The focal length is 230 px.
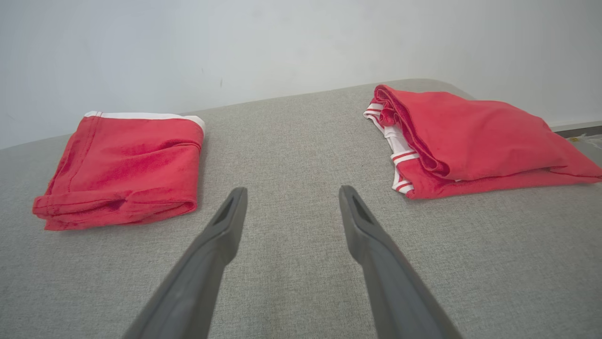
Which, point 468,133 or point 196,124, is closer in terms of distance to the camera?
point 468,133

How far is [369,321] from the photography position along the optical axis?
0.506ft

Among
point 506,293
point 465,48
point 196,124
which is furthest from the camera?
point 465,48

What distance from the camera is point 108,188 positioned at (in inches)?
8.89

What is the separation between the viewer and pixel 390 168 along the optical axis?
244mm

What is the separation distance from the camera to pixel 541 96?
2.150 feet

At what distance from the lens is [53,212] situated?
204mm

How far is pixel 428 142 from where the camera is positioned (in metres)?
0.220

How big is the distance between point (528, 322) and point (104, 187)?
36.9cm

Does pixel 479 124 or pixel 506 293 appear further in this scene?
pixel 479 124

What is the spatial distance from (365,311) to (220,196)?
173 mm

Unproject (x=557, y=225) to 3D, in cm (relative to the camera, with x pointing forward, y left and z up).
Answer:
(18.5, -21.6, -3.2)

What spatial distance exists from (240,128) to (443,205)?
0.281 m

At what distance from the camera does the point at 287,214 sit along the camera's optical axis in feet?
0.713

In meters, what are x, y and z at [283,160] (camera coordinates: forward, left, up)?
(0.273, 0.021, 0.032)

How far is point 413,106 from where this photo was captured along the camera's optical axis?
255mm

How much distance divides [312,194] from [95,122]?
28.5 centimetres

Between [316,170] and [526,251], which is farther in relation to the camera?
[316,170]

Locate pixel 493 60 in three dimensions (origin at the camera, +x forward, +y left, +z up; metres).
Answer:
(0.583, -0.503, 0.335)

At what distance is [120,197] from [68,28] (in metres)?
0.551

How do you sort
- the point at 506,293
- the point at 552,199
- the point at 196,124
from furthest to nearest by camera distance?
the point at 196,124 > the point at 552,199 > the point at 506,293

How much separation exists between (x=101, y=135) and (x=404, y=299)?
353 millimetres

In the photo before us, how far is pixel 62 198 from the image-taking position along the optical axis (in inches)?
8.15
